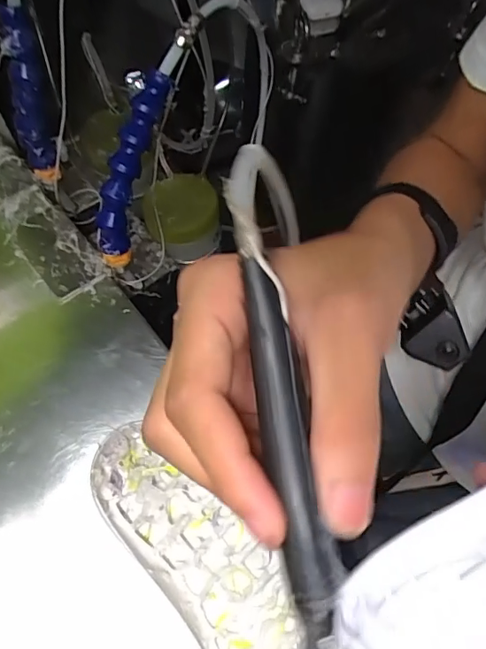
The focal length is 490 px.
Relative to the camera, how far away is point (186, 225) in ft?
1.561

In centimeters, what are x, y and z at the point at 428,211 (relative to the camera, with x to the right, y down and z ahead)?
(9.9, -6.1, 26.5)

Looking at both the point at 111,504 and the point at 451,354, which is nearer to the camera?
the point at 451,354

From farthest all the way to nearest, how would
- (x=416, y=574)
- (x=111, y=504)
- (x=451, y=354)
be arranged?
(x=111, y=504) → (x=451, y=354) → (x=416, y=574)

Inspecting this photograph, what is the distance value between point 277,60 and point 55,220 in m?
0.485

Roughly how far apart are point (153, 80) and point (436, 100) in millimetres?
659

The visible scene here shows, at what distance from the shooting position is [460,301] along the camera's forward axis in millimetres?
434

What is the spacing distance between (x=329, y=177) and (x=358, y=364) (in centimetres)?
75.9

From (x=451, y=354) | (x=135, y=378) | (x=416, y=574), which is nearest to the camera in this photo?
(x=416, y=574)

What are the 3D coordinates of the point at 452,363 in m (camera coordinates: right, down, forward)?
(0.116, 0.022, 0.272)

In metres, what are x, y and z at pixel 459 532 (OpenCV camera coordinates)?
(0.091, 0.087, 0.207)

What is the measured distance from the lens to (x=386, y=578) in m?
0.202

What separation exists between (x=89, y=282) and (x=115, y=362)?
0.073 meters

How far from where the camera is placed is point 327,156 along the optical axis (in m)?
0.812

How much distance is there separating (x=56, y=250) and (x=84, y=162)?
6.06 inches

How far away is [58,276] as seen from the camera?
0.402 metres

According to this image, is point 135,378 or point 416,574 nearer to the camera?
point 416,574

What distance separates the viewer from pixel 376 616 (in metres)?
0.192

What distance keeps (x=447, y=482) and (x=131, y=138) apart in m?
0.411

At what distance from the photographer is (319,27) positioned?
76.5cm

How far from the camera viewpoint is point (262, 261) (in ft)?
0.491

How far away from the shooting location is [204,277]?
16.4 centimetres

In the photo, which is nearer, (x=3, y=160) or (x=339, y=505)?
(x=339, y=505)
